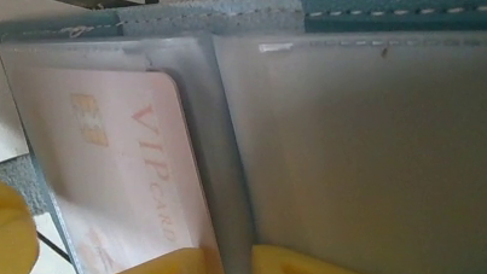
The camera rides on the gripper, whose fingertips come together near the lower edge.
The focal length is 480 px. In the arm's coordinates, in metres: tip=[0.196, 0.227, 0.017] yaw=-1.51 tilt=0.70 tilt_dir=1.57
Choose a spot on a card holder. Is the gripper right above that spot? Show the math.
Card holder: at (438, 5)
Going straight down, the gripper lands at: (230, 270)
Gap right in the image ≈ 0.028 m
Gap up in the image ≈ 0.055 m
Image right, in the arm's axes = (cos(yaw), sin(yaw)) = (cos(-1.51), sin(-1.51)) = (0.061, -0.998)
Image up, in the arm's axes = (-sin(yaw), cos(yaw)) = (0.998, 0.061)
Move = gap right × image right + gap up × image up = 0.028 × (0.061, -0.998) + 0.055 × (0.998, 0.061) = (0.057, -0.025) m
Goal = tip + move = (0.196, 0.227) + (0.057, -0.025) = (0.253, 0.202) m
Distance to move = √(0.057² + (-0.025)²) = 0.062 m
Lined up (within 0.02 m)? 0.062 ≥ 0.02, so no
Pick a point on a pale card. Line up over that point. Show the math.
Pale card: at (117, 162)
Going straight down, the gripper lands at: (230, 270)
Gap right in the image ≈ -0.031 m
Gap up in the image ≈ 0.013 m
Image right, in the arm's axes = (cos(yaw), sin(yaw)) = (cos(-1.51), sin(-1.51)) = (0.061, -0.998)
Image up, in the arm's axes = (-sin(yaw), cos(yaw)) = (0.998, 0.061)
Move = gap right × image right + gap up × image up = -0.031 × (0.061, -0.998) + 0.013 × (0.998, 0.061) = (0.011, 0.032) m
Goal = tip + move = (0.196, 0.227) + (0.011, 0.032) = (0.207, 0.259) m
Distance to move = √(0.011² + 0.032²) = 0.034 m
Already lined up (within 0.02 m)? 0.034 ≥ 0.02, so no
